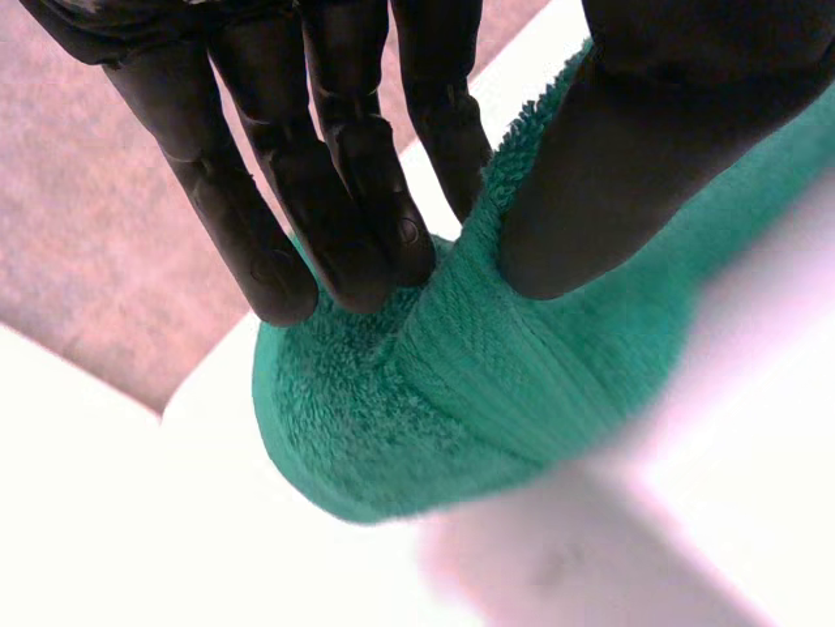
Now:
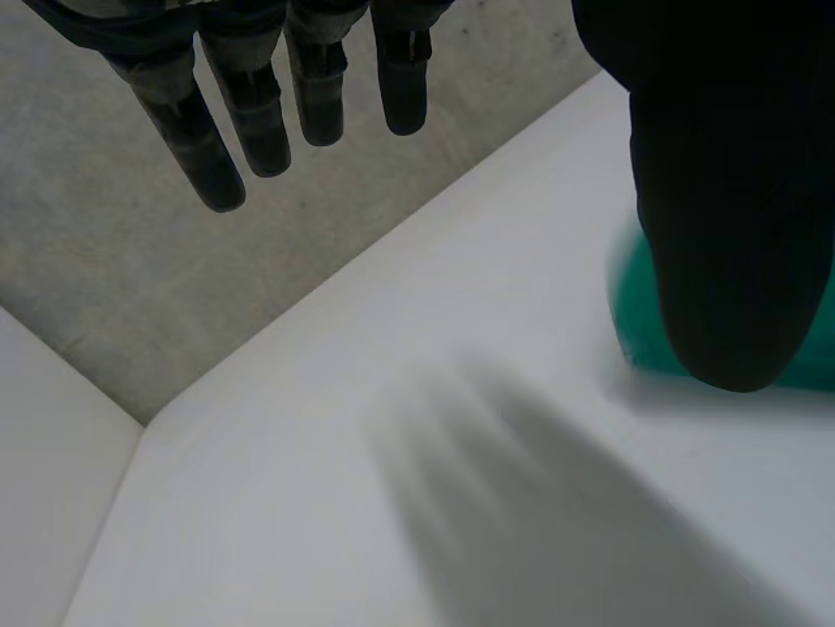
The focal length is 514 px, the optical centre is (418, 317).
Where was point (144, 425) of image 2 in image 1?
[159, 411]
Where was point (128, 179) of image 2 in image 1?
[101, 164]
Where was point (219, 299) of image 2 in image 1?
[214, 276]
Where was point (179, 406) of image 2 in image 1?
[194, 387]
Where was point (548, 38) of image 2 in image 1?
out of view
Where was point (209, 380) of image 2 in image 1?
[218, 357]
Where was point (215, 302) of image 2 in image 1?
[210, 279]
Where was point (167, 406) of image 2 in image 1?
[179, 390]
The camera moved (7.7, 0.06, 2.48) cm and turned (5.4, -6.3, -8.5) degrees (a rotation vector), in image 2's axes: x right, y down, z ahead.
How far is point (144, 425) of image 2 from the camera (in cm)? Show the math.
Same point in image 1: (159, 411)
Lens distortion: small
Without the rotation = (159, 411) rotated by (-5.4, 6.3, 8.5) degrees = (208, 422)
Shift in x = 208 - 144 = 64 px
Pixels from centre = 208 - 418 = -210 px
Depth = (focal length · move right - pixels from centre · move ahead) / shift = (514 · 7.7 - (-210) · 2.48) / 64 = (3957.8 - (-520.8)) / 64 = 4478.6 / 64 = 70.0 cm
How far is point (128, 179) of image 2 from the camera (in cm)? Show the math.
Same point in image 1: (101, 164)
Lens distortion: small
Without the rotation = (101, 164) rotated by (-5.4, 6.3, 8.5) degrees = (201, 185)
Shift in x = 201 - 128 = 73 px
Pixels from centre = 201 - 418 = -217 px
Depth = (focal length · move right - pixels from centre · move ahead) / shift = (514 · 7.7 - (-217) · 2.48) / 73 = (3957.8 - (-538.16)) / 73 = 4495.96 / 73 = 61.6 cm
